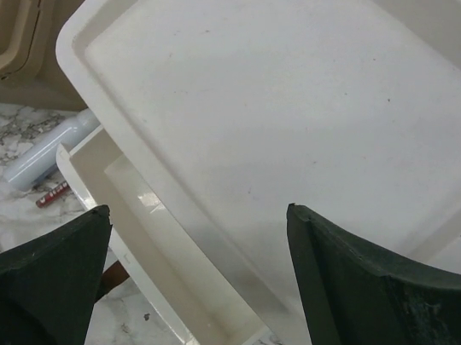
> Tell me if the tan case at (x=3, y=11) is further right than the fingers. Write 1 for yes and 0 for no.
0
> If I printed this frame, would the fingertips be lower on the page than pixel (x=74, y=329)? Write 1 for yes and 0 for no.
0.
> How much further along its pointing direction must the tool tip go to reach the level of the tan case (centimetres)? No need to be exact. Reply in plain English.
23 cm ahead.
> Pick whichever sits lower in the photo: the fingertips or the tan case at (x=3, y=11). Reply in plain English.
In the photo, the fingertips appear lower than the tan case at (x=3, y=11).
